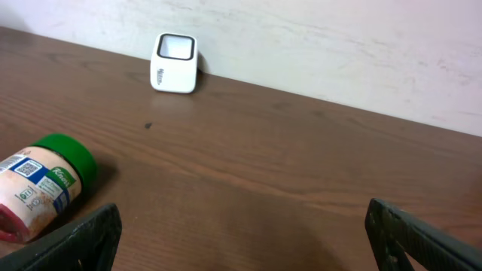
viewer distance to the jar at (49, 172) - 211 mm
the jar at (49, 172) sideways distance from gripper - left: 166 mm
